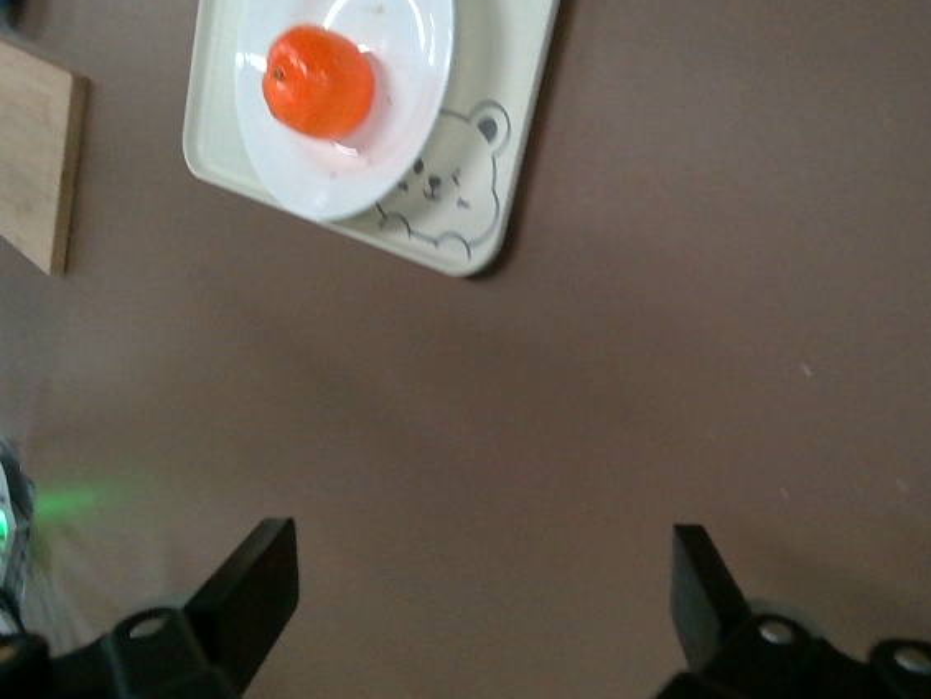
Q: I'm curious how wide the orange is. Tell me briefly.
A: 7.0 cm or so.
Q: Give the depth of the orange relative to the camera. Tell me briefly.
A: About 40.7 cm.
